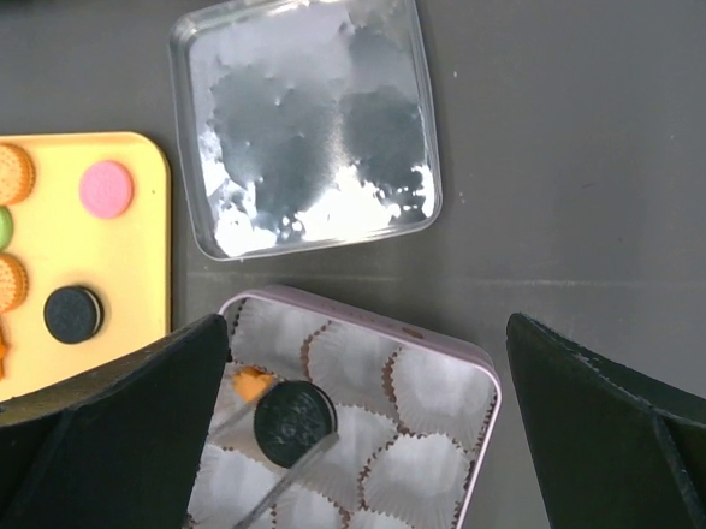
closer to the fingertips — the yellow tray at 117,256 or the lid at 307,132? the lid
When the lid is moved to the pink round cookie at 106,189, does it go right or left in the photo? left
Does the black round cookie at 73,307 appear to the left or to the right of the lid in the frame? left
